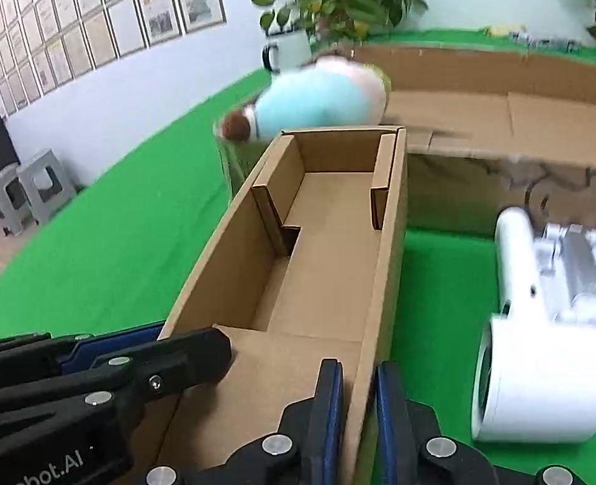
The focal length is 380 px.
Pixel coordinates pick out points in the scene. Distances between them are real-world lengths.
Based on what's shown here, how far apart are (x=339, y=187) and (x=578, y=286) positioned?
0.157 meters

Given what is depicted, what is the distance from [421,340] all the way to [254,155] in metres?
0.192

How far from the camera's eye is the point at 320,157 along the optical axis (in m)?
0.230

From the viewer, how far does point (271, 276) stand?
208mm

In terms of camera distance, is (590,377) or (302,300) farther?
(302,300)

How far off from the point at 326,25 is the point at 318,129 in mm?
956

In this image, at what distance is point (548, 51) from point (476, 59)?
1.891 feet

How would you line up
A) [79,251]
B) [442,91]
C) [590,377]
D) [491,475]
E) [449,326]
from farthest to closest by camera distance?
[442,91] → [79,251] → [449,326] → [590,377] → [491,475]

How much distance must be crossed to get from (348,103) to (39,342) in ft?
0.896

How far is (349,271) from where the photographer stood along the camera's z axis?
0.594 feet

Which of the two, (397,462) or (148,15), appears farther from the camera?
(148,15)

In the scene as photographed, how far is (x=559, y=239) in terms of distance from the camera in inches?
8.65

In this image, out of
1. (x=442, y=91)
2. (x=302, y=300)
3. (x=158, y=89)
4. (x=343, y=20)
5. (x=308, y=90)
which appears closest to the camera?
(x=302, y=300)

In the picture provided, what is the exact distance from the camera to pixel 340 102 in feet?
0.960

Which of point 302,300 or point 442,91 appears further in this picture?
point 442,91

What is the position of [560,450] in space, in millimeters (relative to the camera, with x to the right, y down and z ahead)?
(124, 100, 132)

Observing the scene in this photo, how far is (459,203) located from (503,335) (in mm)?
141

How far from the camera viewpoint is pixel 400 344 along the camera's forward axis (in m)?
0.210

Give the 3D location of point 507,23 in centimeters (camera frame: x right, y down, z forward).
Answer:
(66.0, -75.6, 98.6)

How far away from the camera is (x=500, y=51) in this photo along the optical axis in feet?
1.452

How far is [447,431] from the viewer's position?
0.527 feet

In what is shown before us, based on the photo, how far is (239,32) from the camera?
1.445 meters

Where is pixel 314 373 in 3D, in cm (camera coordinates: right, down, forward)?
(0.5, 4.8, 13.4)
